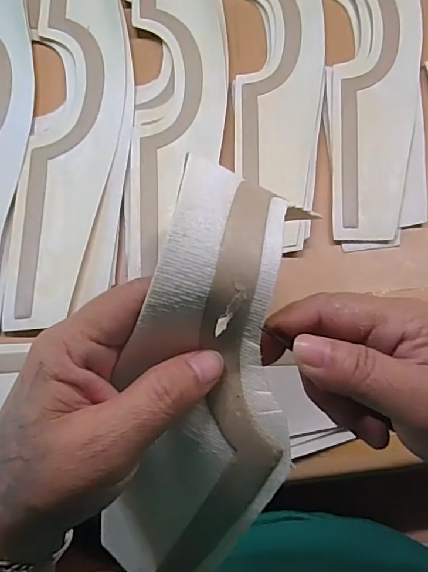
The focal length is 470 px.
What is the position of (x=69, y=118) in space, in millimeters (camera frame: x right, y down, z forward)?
(-129, -150, 424)

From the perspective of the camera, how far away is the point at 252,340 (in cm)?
18.1

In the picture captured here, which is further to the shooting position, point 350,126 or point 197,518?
point 350,126

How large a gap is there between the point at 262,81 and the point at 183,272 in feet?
1.08

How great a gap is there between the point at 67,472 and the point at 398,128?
0.40m

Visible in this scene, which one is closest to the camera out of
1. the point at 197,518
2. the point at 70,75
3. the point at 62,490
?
the point at 62,490

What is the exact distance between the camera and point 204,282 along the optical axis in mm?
168

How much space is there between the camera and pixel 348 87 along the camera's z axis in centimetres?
43.0

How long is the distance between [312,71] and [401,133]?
101mm

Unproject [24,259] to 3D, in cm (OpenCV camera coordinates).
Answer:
(-15.3, -2.2, 38.4)

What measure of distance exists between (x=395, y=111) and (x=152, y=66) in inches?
9.02

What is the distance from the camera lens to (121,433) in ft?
0.51

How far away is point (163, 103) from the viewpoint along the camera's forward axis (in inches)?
16.88

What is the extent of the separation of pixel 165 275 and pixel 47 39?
0.39 meters

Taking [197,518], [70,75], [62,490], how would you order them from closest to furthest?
[62,490] < [197,518] < [70,75]

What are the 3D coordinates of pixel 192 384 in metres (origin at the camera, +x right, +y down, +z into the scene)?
(-0.007, 0.035, 0.168)

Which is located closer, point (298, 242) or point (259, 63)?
point (298, 242)

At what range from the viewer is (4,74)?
0.43 meters

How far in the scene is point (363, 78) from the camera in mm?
434

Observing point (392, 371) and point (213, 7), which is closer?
point (392, 371)

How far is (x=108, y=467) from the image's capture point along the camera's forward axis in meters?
0.15

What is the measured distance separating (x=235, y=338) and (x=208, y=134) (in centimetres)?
28.1

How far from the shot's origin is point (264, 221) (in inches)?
7.38
